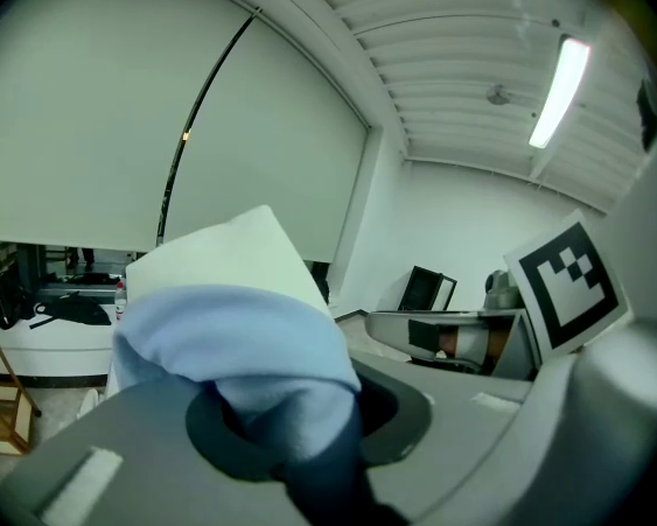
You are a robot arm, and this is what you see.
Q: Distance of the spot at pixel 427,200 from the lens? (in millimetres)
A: 2516 millimetres.
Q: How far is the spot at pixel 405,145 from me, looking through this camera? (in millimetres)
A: 2352 millimetres.
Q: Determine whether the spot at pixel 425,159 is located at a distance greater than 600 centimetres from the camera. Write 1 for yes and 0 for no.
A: 0
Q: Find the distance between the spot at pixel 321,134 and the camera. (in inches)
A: 55.2 inches.
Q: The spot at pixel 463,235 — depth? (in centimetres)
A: 226.4 centimetres.
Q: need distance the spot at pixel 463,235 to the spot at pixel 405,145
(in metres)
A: 1.592 metres.
